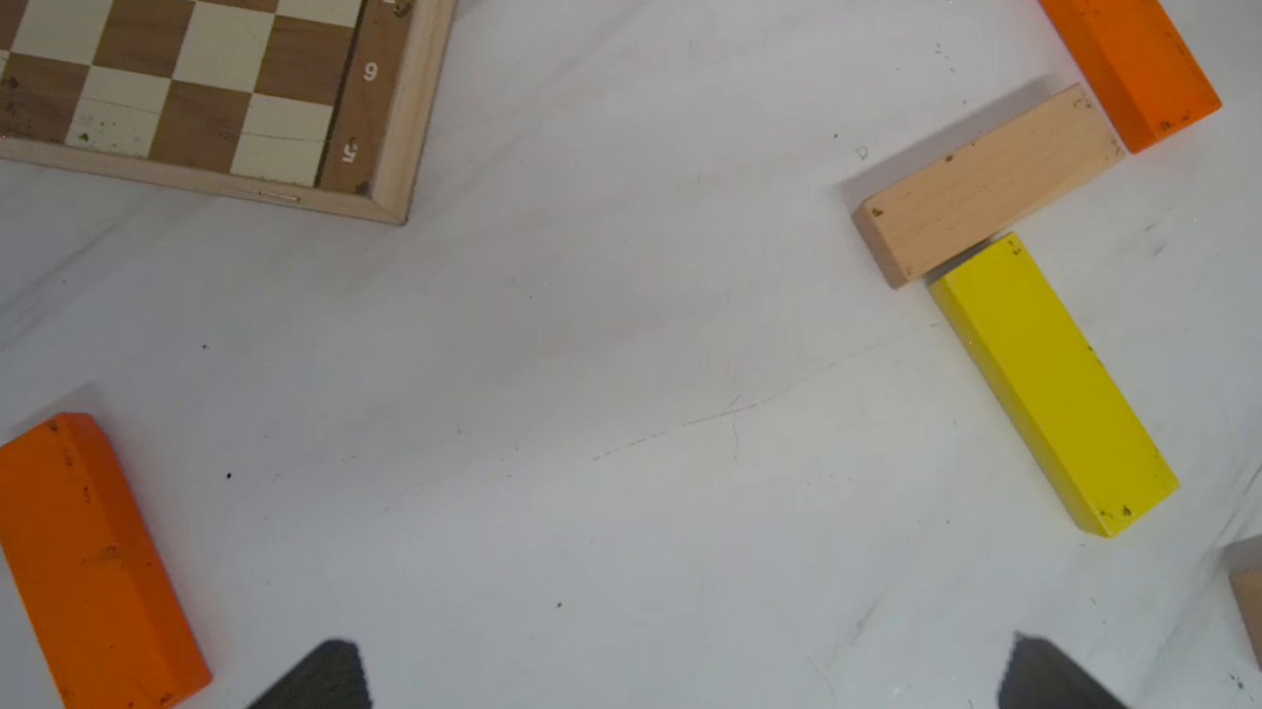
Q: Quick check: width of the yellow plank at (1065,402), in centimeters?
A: Around 3.2 centimeters across.
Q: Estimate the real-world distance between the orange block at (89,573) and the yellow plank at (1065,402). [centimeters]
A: ~29.5 centimeters
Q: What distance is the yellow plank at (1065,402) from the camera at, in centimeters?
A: I'd estimate 21.0 centimeters.
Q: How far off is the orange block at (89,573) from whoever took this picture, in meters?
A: 0.193 meters or so.
